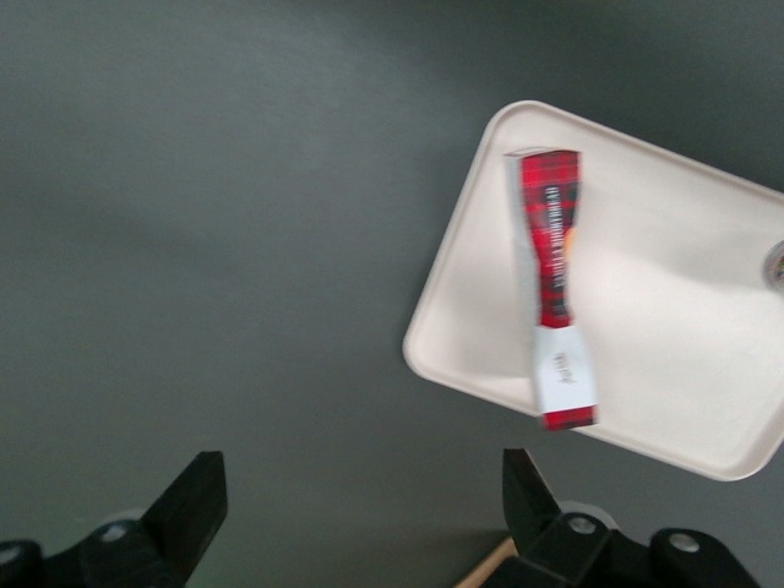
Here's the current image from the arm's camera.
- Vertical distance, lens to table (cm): 43
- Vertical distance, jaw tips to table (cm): 29
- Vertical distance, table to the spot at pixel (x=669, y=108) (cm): 0
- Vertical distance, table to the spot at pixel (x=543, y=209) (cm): 10
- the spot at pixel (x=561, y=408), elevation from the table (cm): 9
